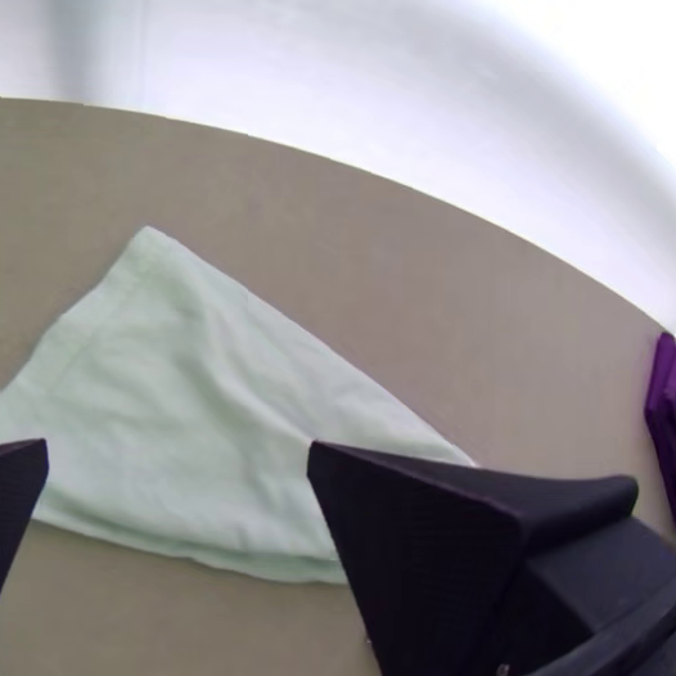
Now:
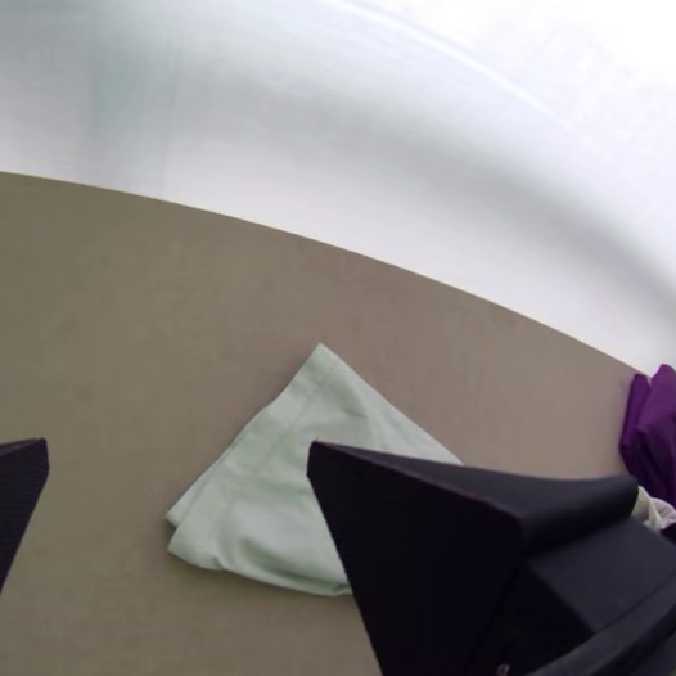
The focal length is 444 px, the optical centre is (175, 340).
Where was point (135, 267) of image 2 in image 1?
[92, 192]
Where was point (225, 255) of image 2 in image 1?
[200, 172]
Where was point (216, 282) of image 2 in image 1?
[189, 204]
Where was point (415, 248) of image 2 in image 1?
[426, 170]
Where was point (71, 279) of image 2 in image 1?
[17, 210]
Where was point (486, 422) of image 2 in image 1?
[503, 375]
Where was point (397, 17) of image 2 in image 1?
out of view
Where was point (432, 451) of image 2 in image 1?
[442, 409]
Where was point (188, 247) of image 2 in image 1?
[155, 165]
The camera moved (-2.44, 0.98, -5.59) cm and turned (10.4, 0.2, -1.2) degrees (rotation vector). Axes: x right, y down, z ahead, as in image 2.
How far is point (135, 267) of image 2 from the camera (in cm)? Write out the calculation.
Same point in image 1: (92, 192)
Lens distortion: too large to triangulate
Depth by eye ~ 36.3 cm
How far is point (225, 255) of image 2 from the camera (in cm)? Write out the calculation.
Same point in image 1: (200, 172)
Lens distortion: too large to triangulate
Depth by eye ~ 38.0 cm
